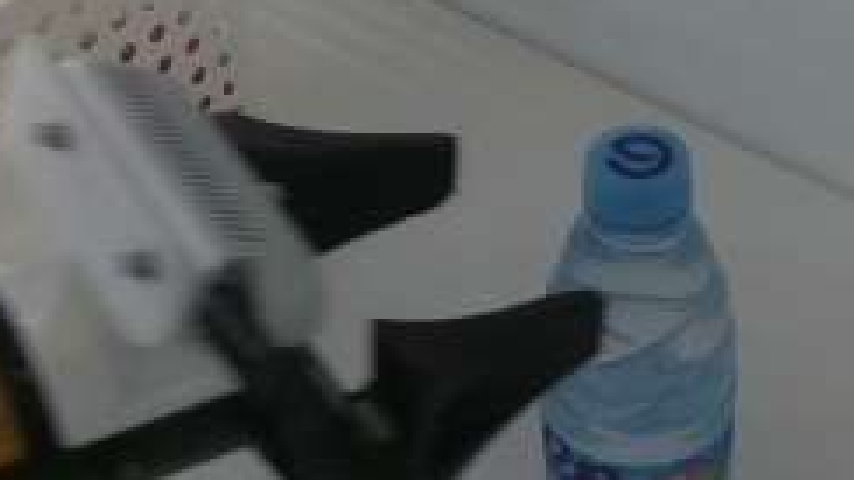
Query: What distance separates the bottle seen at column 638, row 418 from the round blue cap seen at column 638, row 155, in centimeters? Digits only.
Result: 9.0
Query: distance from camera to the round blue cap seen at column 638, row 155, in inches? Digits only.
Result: 17.7
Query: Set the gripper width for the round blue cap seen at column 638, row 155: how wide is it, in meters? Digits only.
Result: 0.030
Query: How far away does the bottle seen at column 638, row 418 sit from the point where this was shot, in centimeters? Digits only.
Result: 49.0
